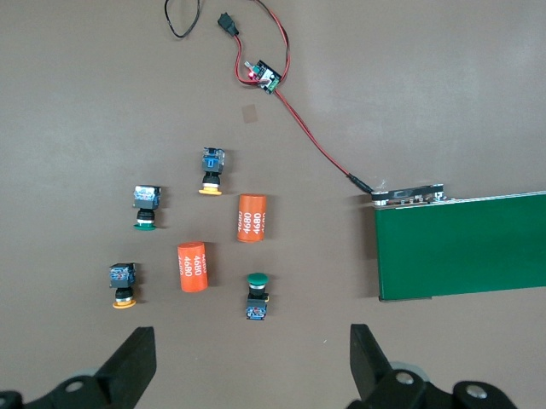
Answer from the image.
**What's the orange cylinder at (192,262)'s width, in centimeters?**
Close to 4.6cm.

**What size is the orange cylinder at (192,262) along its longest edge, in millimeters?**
Around 86mm long.

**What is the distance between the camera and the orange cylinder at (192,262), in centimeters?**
The camera is 56.8cm from the orange cylinder at (192,262).

